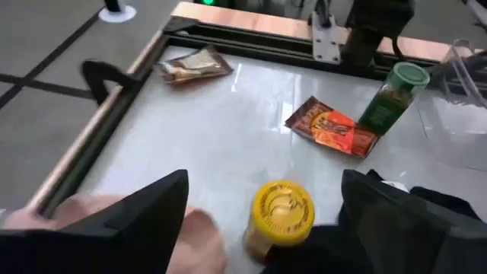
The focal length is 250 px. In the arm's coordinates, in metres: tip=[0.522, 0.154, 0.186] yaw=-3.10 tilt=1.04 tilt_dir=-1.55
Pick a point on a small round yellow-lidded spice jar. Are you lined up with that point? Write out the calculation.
Small round yellow-lidded spice jar: pixel (281, 219)
Where the gripper would land if it went straight down: (249, 273)
Gap right in the image ≈ 0.019 m
Gap up in the image ≈ 0.015 m
Image right, in the arm's axes = (cos(yaw), sin(yaw)) = (cos(-3.10), sin(-3.10)) = (-0.999, -0.042)
Image up, in the arm's axes = (-sin(yaw), cos(yaw)) = (0.042, -0.999)
Move = gap right × image right + gap up × image up = 0.019 × (-0.999, -0.042) + 0.015 × (0.042, -0.999) = (-0.018, -0.016) m
Target = tip + move = (0.522, 0.154) + (-0.018, -0.016) = (0.504, 0.138) m
Length of the move = √((-0.018)² + (-0.016)²) = 0.024 m
Lined up (within 0.02 m)? 0.024 ≥ 0.02, so no
